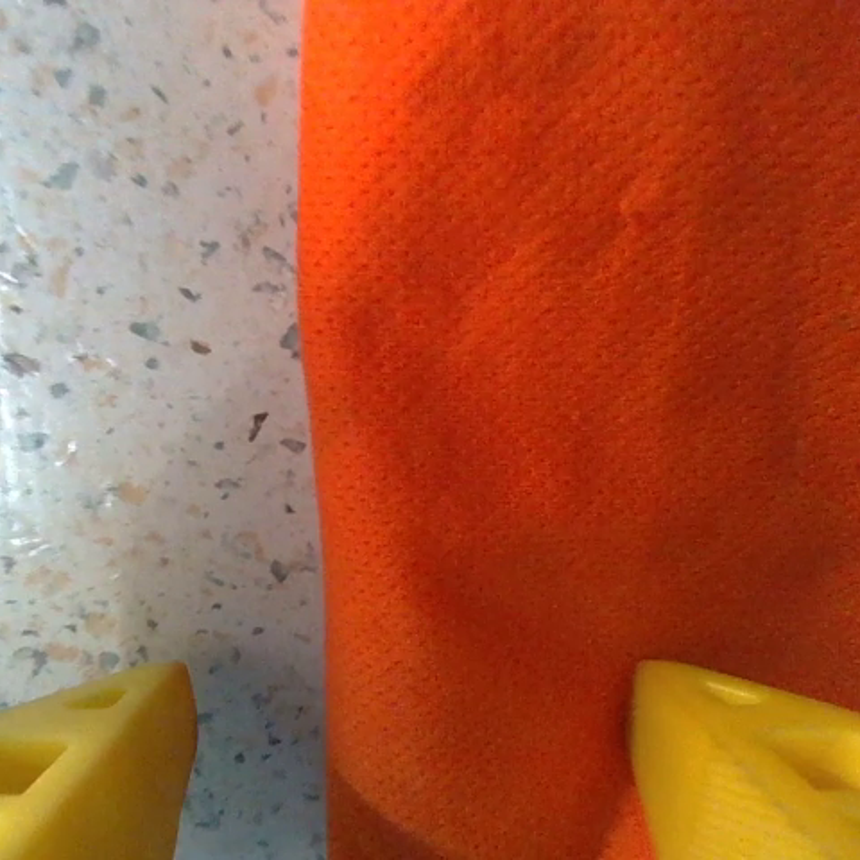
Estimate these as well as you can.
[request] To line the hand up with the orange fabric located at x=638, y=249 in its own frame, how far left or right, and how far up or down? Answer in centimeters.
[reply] 2.6 centimeters to the right, then 5.6 centimeters up
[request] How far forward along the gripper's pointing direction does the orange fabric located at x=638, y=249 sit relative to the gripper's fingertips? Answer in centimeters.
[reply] 1.4 centimeters
